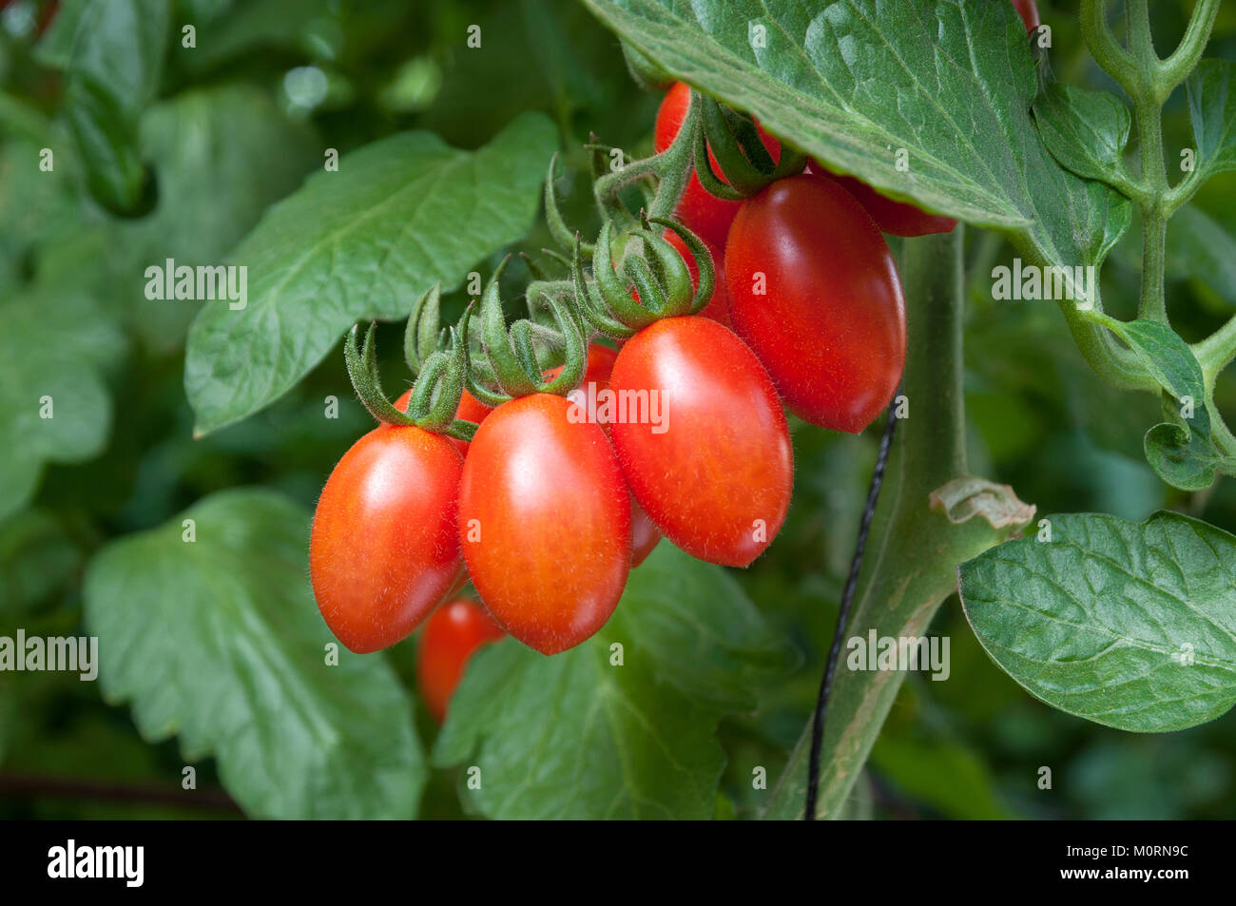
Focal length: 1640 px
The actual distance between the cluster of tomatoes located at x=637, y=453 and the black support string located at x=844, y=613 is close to 6.9 cm.
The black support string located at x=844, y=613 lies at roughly 29.5 cm from the camera.
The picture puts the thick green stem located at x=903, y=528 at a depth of 29.6 cm.
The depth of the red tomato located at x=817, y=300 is 24.8 cm.
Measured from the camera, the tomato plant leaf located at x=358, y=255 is 29.6 cm away.
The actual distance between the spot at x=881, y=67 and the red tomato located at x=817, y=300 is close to 3.6 cm.
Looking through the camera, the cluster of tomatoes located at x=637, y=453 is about 24.4 cm away.
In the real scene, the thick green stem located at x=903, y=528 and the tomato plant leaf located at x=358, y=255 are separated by 11.0 cm, point to point.
